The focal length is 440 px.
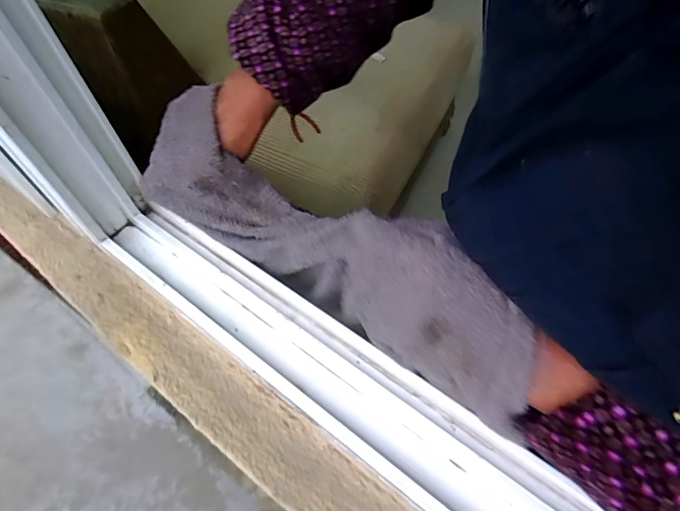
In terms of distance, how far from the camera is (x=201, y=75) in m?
1.486

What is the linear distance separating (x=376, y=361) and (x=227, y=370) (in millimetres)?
143

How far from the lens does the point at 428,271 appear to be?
26.0 cm

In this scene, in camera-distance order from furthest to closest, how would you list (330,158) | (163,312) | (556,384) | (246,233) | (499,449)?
(330,158) > (163,312) > (246,233) > (499,449) > (556,384)

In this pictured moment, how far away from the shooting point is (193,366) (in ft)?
1.357

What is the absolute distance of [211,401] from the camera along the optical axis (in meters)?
0.397

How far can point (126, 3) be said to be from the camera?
43.55 inches

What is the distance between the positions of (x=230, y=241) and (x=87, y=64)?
110.3 centimetres

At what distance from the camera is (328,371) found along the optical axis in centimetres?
38.2

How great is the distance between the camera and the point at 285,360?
38.9 centimetres

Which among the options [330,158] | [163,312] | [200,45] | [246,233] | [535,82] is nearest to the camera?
[535,82]

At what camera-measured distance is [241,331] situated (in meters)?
0.405

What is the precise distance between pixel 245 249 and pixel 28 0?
256 mm

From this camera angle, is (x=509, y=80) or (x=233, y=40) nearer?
(x=509, y=80)

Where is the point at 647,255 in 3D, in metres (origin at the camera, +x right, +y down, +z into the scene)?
(0.114, 0.000, 0.161)

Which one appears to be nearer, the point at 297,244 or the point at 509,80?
the point at 509,80

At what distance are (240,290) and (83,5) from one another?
108.1 centimetres

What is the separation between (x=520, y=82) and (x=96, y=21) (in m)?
1.276

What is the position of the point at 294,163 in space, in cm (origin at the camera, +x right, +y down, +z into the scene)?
(-12.3, -24.6, 117.0)

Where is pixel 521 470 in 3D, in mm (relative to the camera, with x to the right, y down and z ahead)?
(133, 158, 319)

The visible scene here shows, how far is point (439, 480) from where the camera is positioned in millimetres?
322

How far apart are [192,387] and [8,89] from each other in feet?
0.962

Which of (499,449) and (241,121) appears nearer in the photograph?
(499,449)
